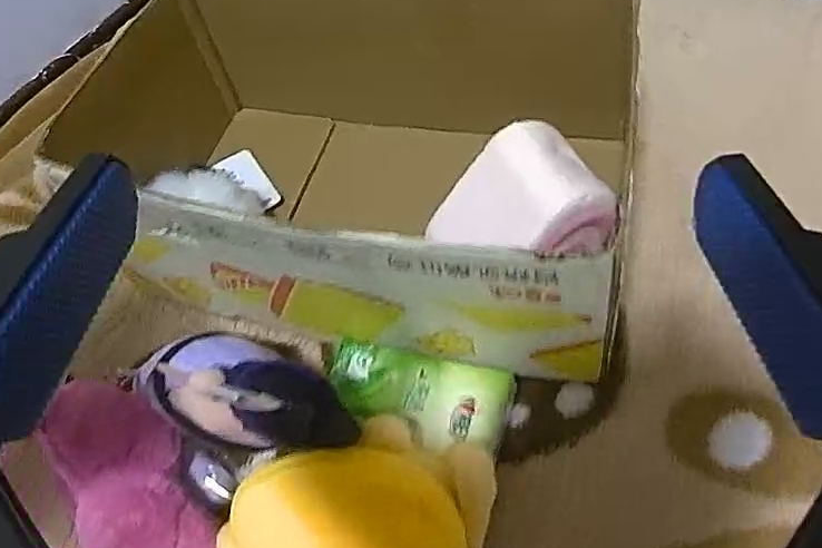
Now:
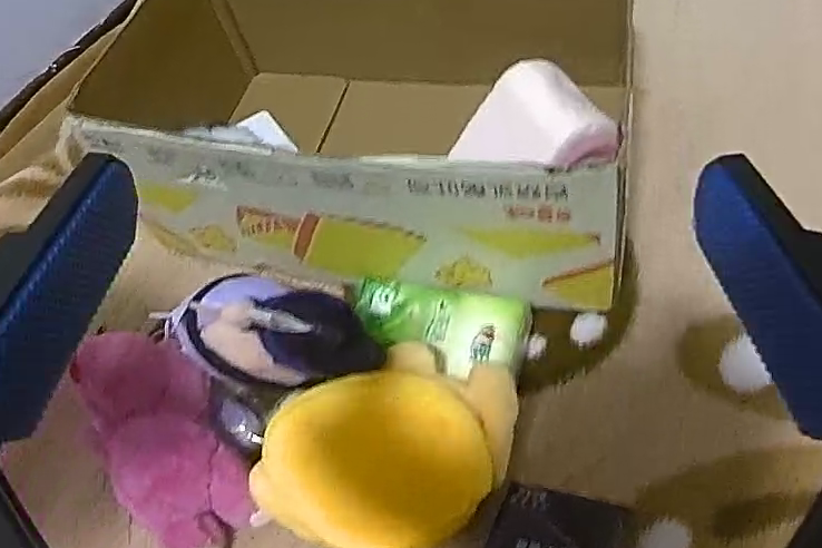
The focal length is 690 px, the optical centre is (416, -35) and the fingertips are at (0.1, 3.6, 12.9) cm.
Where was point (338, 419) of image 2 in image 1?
[308, 487]
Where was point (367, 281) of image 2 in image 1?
[345, 342]
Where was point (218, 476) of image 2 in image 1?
[185, 534]
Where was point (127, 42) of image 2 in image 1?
[104, 77]
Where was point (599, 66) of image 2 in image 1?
[599, 120]
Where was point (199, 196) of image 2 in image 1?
[171, 249]
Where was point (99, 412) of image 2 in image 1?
[66, 463]
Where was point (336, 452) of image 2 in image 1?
[306, 519]
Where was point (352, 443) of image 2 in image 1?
[322, 510]
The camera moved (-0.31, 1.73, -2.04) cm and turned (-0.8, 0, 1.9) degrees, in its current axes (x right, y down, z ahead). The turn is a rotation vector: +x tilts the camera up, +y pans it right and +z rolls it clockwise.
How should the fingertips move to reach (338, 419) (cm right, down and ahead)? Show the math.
Match in image 1: (308, 487)
Lens distortion: too large to triangulate
Estimated depth ≈ 20.0 cm
Right of the camera ≈ -2.7 cm
Down from the camera ≈ 15.7 cm
Offset = (right, down, depth) - fingertips = (-2.7, 15.7, 20.0) - (0.1, 3.6, 12.9) = (-2.8, 12.1, 7.1) cm
Would closing now pinch that exact spot? no
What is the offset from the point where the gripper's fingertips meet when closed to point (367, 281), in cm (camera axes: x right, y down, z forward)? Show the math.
Match in image 1: (345, 342)
Lens distortion: too large to triangulate
Estimated depth ≈ 28.4 cm
Right of the camera ≈ -2.2 cm
Down from the camera ≈ 14.1 cm
Offset = (right, down, depth) - fingertips = (-2.2, 14.1, 28.4) - (0.1, 3.6, 12.9) = (-2.3, 10.5, 15.5) cm
Would closing now pinch that exact spot? no
